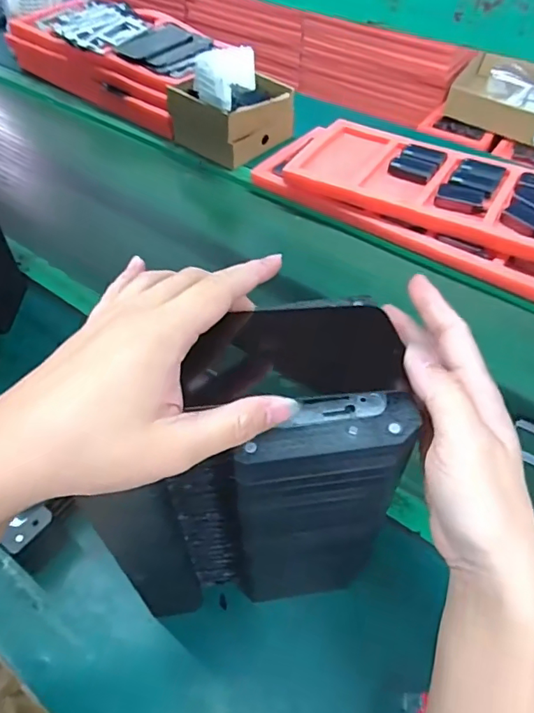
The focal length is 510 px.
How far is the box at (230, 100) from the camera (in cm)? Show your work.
Edge pixels: (168, 108), (294, 108)
True size ≈ 23.6 cm
Size in the image = 294 − 168 = 126 px
Distance from the camera = focal length × true size / size in the image = 510 × 23.6 / 126 = 95.5 cm
